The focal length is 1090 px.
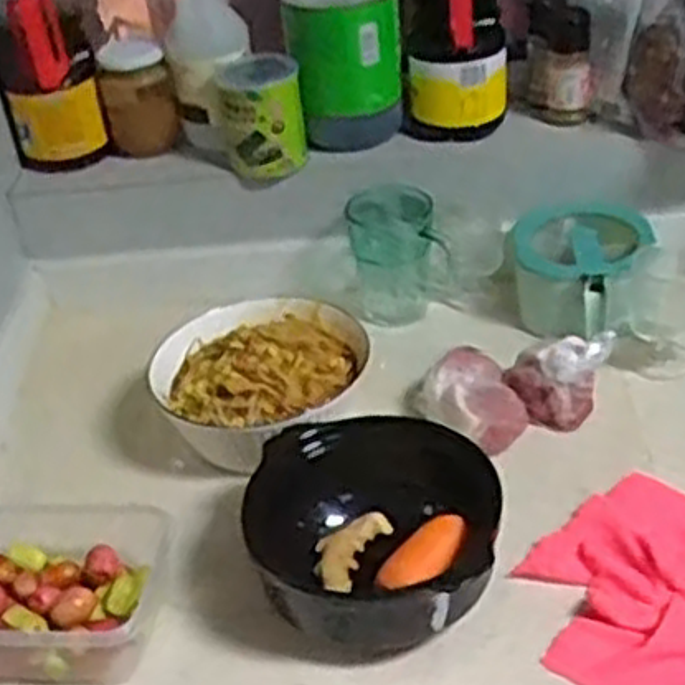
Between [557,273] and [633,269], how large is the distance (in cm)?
7.2

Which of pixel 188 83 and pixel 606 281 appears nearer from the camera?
pixel 606 281

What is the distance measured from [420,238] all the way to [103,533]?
414 mm

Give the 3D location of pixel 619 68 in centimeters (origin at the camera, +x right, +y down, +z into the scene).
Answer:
(26.9, -26.6, 105.6)

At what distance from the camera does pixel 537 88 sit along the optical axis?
3.580ft

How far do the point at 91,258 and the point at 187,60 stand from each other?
22.5 cm

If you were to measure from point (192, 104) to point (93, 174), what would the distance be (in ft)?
0.408

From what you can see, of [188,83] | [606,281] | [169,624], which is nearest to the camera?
[169,624]

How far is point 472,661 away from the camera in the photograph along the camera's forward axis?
74.7cm

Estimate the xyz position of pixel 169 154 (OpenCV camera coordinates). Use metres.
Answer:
(-0.179, -0.194, 1.130)

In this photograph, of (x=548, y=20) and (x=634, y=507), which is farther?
(x=548, y=20)

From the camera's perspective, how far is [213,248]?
44.44 inches

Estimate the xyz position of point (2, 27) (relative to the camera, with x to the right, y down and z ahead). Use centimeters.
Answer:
(-32.7, -30.3, 105.9)

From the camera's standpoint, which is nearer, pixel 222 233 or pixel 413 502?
pixel 413 502

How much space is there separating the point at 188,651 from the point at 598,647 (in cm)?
29.1

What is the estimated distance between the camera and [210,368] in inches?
35.94

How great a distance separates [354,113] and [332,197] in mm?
91

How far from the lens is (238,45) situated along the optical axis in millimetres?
1053

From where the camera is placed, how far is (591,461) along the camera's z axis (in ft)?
2.906

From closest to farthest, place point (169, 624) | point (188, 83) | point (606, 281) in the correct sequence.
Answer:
point (169, 624) < point (606, 281) < point (188, 83)

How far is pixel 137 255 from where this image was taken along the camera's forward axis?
1.132 metres

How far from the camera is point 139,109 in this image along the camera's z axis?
43.83 inches

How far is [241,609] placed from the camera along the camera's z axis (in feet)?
2.757
